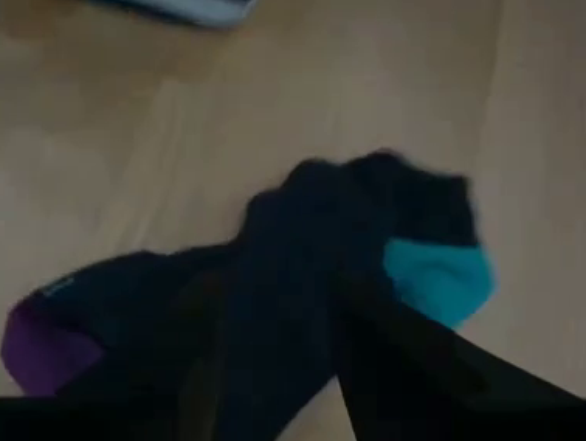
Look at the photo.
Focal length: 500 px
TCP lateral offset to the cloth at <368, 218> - 39 mm right
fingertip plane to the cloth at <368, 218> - 72 mm
